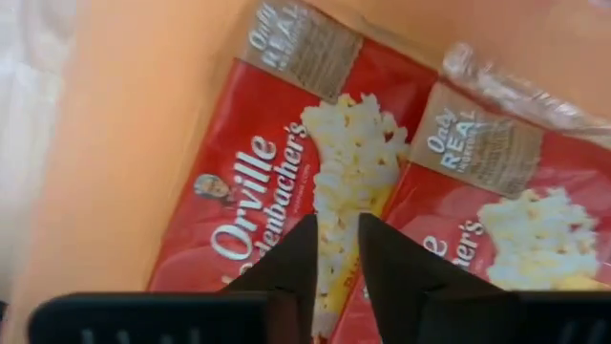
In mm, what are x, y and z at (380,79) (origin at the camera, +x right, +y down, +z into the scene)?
(28, -37, 120)

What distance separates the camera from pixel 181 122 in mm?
140

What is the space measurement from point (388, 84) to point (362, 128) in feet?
0.065

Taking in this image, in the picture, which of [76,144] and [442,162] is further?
[76,144]

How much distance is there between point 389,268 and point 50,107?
16.4 centimetres

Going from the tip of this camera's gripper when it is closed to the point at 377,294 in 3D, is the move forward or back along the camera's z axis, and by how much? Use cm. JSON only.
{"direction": "back", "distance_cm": 2.9}

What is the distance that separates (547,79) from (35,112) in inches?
8.88

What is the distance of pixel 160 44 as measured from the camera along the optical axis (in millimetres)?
133

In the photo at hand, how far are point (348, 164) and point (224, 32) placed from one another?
0.252 ft

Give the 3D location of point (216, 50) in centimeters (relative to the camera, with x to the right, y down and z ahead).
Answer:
(-3.9, -5.4, 13.2)

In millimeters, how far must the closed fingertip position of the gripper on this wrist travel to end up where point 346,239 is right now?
22

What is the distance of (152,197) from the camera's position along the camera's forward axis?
0.149 m

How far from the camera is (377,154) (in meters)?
0.123

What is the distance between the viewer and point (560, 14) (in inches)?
4.57

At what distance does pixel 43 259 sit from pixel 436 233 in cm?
19.6

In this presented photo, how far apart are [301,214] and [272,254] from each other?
0.055 meters

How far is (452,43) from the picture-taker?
11.9cm

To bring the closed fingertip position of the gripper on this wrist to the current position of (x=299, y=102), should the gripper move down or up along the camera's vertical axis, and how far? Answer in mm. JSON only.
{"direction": "up", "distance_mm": 47}

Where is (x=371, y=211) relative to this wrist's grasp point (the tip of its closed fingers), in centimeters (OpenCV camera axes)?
(1.6, -0.4, 1.8)

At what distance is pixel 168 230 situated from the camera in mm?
130

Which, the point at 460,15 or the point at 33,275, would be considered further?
the point at 33,275

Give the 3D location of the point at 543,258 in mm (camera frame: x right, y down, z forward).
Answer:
(105, 37, 137)

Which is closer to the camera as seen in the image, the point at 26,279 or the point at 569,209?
the point at 569,209

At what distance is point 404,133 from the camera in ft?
0.405

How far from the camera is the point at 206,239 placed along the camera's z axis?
13.0 cm
